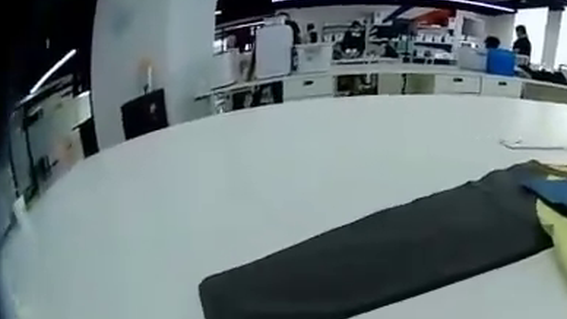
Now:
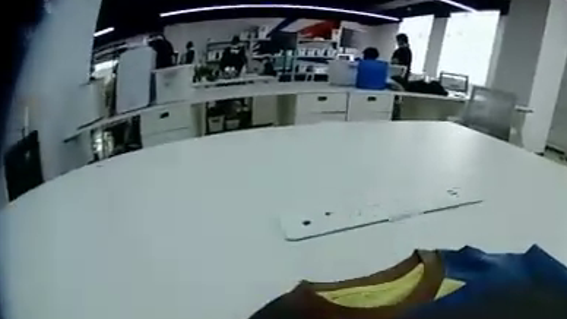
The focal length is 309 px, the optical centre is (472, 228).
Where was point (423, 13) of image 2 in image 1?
[537, 6]
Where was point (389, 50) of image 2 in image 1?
[509, 40]
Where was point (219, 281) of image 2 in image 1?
[477, 156]
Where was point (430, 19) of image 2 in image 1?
[545, 12]
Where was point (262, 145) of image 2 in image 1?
[448, 104]
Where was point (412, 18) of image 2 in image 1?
[527, 9]
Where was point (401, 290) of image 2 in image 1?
out of view
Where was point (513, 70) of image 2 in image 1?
out of view
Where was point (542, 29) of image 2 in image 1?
out of view
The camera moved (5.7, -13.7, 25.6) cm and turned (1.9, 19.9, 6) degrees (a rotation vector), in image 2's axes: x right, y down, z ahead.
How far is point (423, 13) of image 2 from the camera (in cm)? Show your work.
In image 1: (537, 6)
Lens distortion: too large to triangulate
Depth ≈ 572.6 cm
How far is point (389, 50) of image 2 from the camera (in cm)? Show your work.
In image 1: (509, 40)
Lens distortion: too large to triangulate
Depth ≈ 607.4 cm
